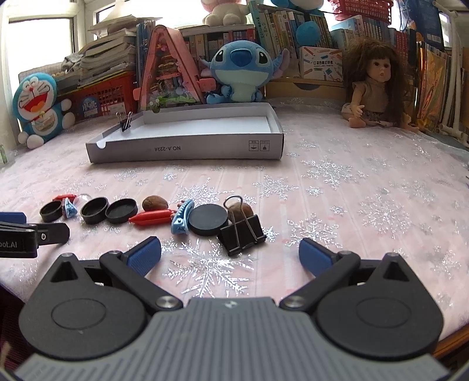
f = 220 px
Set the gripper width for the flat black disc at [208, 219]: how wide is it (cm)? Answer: 3.3 cm, roughly.
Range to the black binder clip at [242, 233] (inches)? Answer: About 6.4 in from the camera.
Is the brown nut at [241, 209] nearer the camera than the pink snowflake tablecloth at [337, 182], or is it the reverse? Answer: The brown nut is in front.
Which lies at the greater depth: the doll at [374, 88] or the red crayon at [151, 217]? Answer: That would be the doll.
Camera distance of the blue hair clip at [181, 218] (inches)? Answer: About 6.7 in from the camera.
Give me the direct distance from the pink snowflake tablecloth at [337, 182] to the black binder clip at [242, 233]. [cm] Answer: Just about 13.9 cm.
